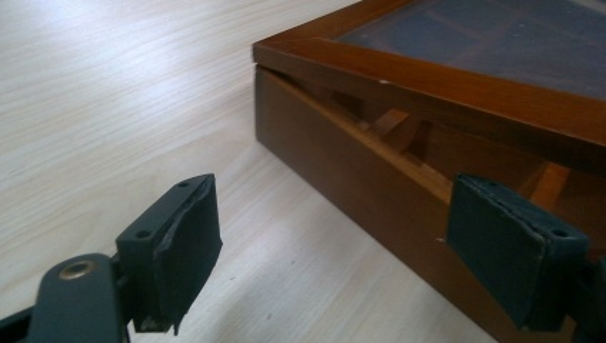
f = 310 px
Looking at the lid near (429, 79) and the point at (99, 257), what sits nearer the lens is the point at (99, 257).
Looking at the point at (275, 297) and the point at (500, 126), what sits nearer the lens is the point at (500, 126).
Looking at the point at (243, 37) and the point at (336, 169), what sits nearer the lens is the point at (336, 169).
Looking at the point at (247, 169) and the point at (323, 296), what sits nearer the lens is the point at (323, 296).
